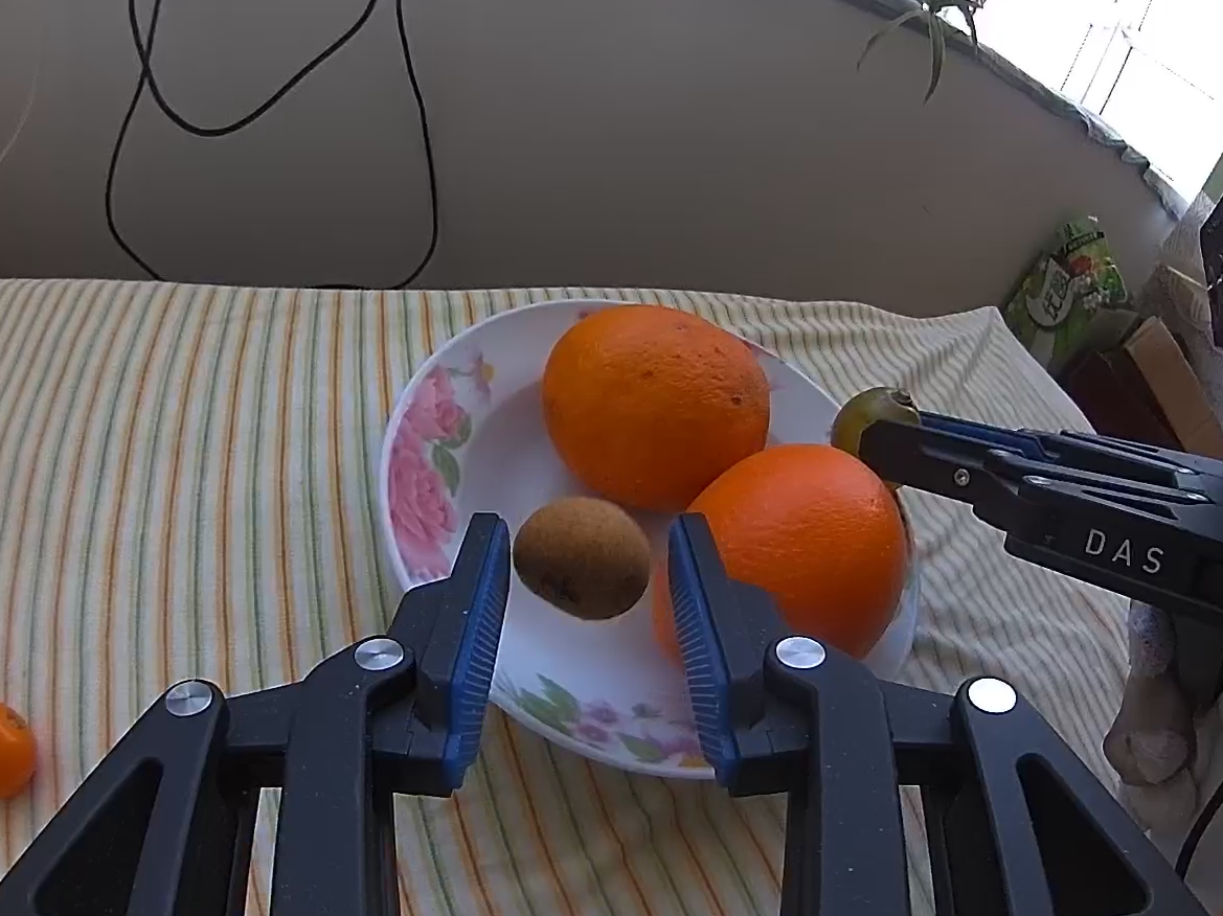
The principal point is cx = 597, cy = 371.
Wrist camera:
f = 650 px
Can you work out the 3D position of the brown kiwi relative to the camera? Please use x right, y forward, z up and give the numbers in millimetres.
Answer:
(-1, 109, -33)
